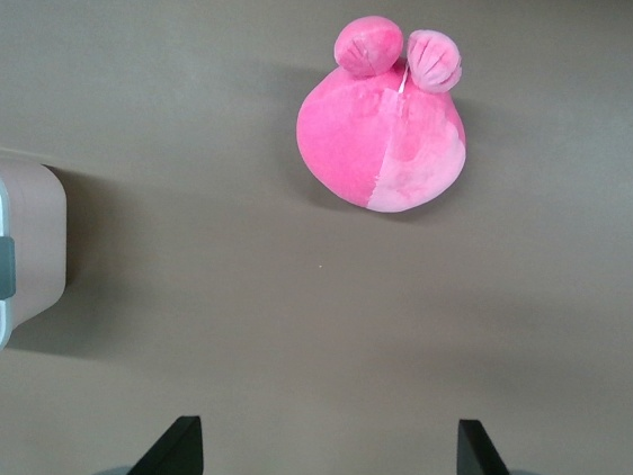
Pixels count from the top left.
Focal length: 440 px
Looking at the image, the toy is positioned relative to the box at (29, 254) in this vertical direction: up.
For the toy to get to the box at (29, 254), it must be dragged across the image to the left.
